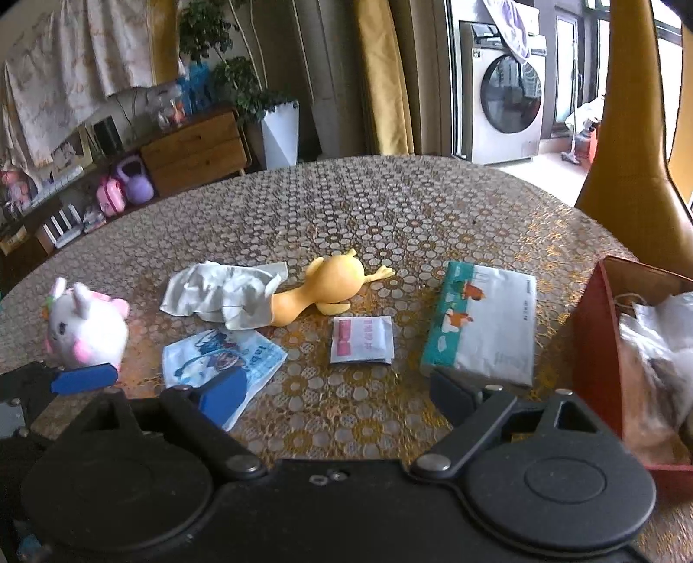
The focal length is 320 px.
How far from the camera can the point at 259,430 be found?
0.221 m

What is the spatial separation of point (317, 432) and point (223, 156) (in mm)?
1585

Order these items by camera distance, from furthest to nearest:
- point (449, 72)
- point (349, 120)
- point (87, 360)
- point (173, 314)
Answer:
point (349, 120), point (449, 72), point (173, 314), point (87, 360)

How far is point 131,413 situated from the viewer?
69 millimetres

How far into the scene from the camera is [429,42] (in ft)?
3.466

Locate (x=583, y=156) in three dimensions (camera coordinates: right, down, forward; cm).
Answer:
(169.1, -96.5, 161.7)

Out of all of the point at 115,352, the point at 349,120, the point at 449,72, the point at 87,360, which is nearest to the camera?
the point at 87,360

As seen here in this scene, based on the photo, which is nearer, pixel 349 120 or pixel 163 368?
pixel 163 368

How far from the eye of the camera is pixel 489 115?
137.6 centimetres

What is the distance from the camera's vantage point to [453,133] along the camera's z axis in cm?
132.4

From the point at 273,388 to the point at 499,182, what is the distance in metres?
0.425

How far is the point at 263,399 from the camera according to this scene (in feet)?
0.785

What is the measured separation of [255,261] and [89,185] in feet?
5.895

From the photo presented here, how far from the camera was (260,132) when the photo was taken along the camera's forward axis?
1438 millimetres

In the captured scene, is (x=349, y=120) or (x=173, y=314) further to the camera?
(x=349, y=120)

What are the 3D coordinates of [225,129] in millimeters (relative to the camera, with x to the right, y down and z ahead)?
(-563, -815, 1371)

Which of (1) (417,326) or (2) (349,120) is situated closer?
(1) (417,326)

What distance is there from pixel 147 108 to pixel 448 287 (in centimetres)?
190.4

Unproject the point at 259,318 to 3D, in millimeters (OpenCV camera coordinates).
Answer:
(-71, 21, 278)

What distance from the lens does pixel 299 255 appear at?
36.3 cm

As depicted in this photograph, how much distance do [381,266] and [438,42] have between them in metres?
1.341

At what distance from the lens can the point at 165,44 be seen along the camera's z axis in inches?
42.90

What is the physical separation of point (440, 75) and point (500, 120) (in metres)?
0.486
